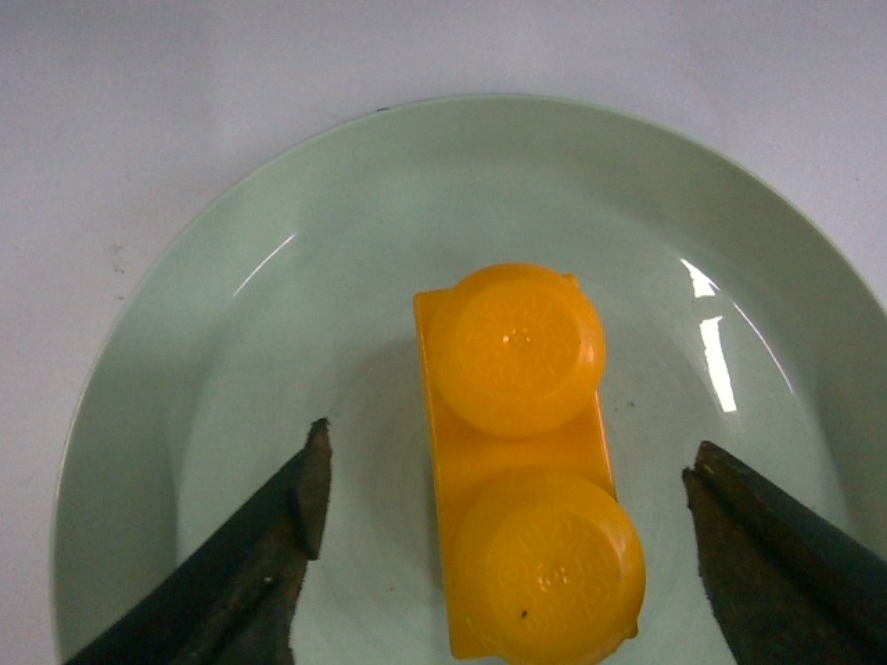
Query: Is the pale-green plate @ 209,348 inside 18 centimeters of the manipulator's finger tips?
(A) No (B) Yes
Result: (B) Yes
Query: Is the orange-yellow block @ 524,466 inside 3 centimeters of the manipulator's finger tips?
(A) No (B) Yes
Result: (B) Yes
